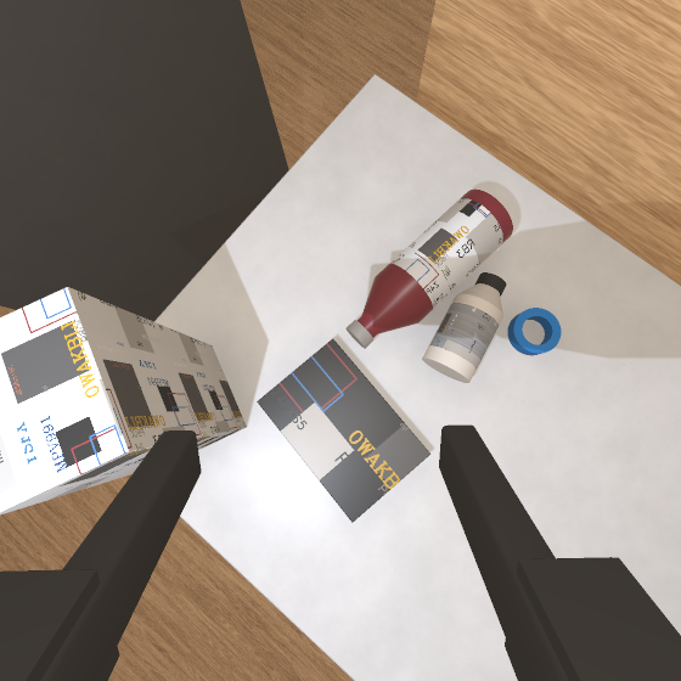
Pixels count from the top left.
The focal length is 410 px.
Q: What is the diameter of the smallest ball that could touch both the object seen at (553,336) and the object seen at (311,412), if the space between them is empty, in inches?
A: 5.9 inches.
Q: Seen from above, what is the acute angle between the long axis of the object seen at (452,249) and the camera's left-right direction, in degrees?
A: 43°.
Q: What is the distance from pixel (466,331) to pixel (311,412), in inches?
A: 7.1 inches.
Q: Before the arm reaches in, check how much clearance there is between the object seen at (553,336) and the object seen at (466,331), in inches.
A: 0.7 inches.
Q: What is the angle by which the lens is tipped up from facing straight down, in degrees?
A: 9°.
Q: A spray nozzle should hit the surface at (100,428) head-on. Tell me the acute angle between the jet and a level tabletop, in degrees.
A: 90°.
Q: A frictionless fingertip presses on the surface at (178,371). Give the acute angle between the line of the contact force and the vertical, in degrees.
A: 90°.
